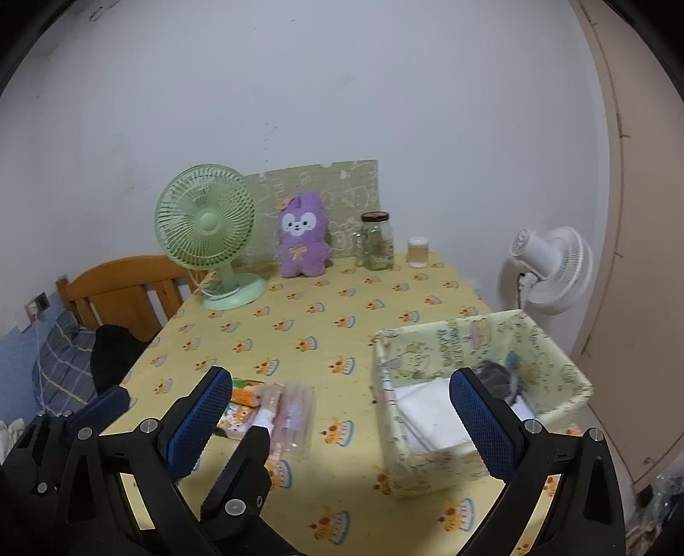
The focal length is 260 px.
which nearer the green desk fan seen at (x=205, y=209) vs the white fan seen at (x=559, y=257) = the green desk fan
the purple plush toy span across = 12 centimeters
closer: the white cloth seen at (x=435, y=425) or the yellow cartoon-print fabric box = the white cloth
